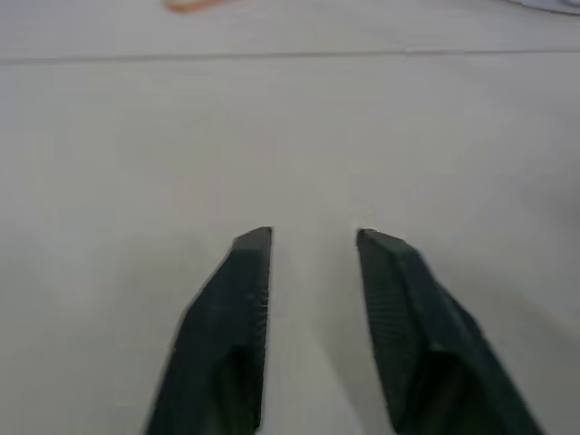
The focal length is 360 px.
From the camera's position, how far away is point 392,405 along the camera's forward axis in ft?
0.234

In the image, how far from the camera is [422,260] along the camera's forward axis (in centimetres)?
7.3

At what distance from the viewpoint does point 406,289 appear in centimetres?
6.8

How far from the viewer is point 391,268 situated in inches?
2.99

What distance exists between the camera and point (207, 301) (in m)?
0.069

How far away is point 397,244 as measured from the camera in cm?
8.2

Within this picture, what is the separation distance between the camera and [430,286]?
0.067m

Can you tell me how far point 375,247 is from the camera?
87 mm

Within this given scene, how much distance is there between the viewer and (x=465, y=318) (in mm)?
64
